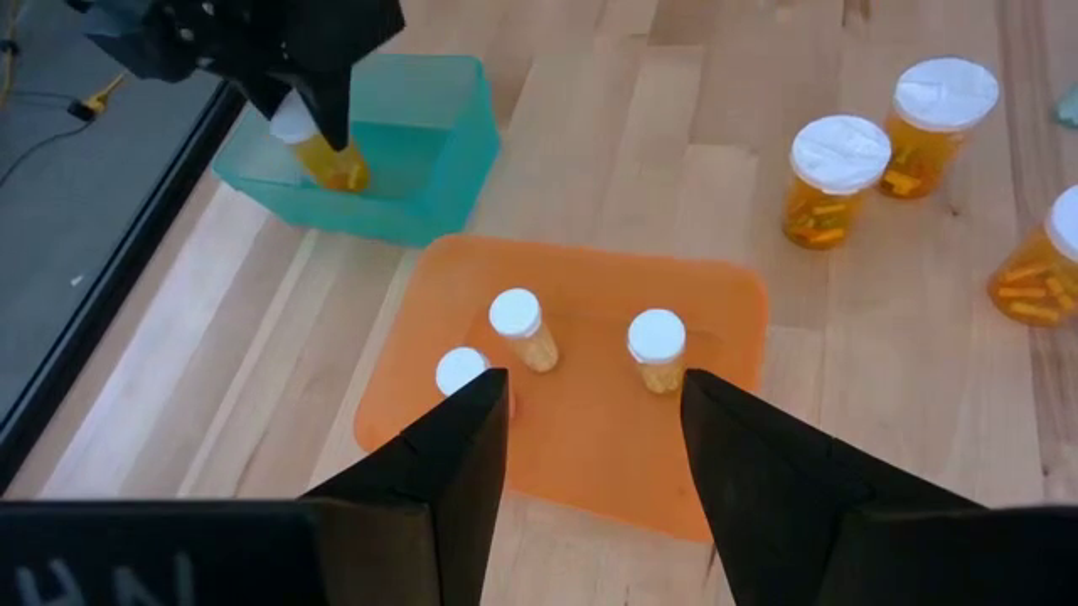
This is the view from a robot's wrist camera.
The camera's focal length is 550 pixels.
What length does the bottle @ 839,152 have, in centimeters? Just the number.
7.7
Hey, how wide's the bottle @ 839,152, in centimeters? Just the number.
4.0
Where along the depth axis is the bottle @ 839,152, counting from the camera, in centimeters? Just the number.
27.7
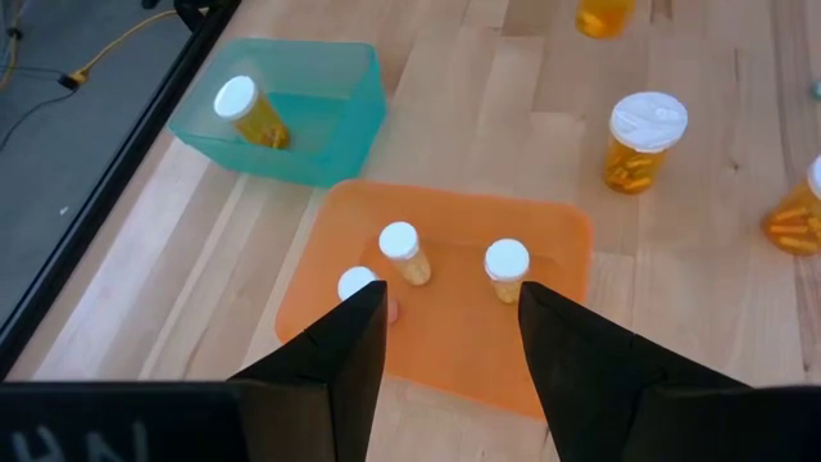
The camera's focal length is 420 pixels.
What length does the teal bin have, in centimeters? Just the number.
19.9
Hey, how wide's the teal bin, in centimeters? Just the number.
13.9
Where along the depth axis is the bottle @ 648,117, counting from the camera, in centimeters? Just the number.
27.7
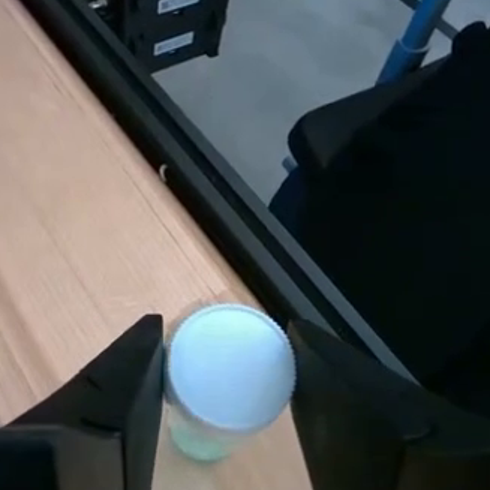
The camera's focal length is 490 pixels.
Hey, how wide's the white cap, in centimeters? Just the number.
2.5
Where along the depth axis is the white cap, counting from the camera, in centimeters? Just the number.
9.5
